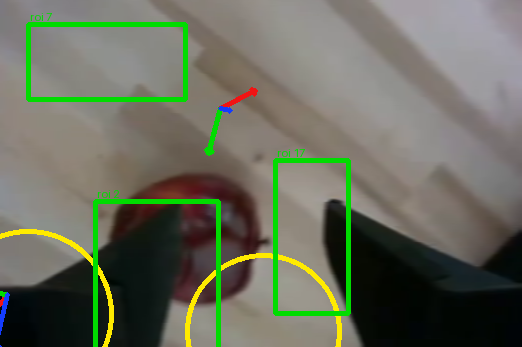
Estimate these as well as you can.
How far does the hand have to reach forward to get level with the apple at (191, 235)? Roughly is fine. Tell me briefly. The apple at (191, 235): 5 cm.
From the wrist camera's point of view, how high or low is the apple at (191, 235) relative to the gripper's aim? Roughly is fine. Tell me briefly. It's 4 cm down.
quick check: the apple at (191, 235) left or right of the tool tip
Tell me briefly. Looks like left.
